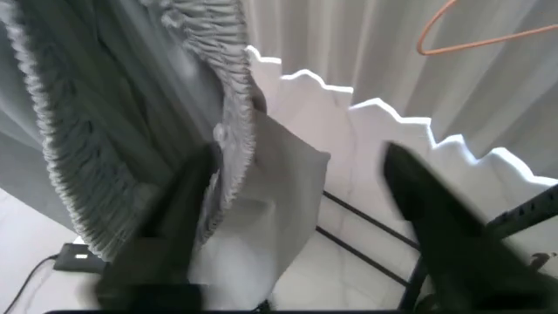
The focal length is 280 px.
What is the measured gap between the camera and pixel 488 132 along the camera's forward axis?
1.098m

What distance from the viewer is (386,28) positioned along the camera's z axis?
1065 mm

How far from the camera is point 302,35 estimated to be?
53.48 inches

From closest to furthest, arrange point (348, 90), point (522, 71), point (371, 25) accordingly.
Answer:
point (522, 71), point (371, 25), point (348, 90)

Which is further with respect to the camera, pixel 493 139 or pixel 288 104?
pixel 288 104

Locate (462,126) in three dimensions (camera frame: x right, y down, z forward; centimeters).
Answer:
(76.7, -12.6, 115.8)

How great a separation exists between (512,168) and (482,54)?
0.552 m

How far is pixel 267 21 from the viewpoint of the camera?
4.658 feet

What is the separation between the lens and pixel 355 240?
1069 mm

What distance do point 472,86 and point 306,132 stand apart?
67.7cm

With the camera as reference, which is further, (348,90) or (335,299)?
(348,90)

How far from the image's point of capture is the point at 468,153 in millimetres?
1216

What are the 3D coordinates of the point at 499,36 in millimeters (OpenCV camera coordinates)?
(665, -364, 834)

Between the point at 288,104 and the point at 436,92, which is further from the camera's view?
the point at 288,104

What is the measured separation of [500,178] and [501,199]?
3.85 inches

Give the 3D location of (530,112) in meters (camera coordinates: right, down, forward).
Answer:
(0.867, -0.155, 0.953)

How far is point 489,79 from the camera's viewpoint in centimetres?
95.9

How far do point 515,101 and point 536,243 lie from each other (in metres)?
0.530

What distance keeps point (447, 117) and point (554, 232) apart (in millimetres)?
568

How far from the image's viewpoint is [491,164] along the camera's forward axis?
118.9 cm

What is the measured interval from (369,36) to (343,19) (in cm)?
13.2

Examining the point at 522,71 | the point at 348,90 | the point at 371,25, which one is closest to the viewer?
the point at 522,71

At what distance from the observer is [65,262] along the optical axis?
1.060 metres
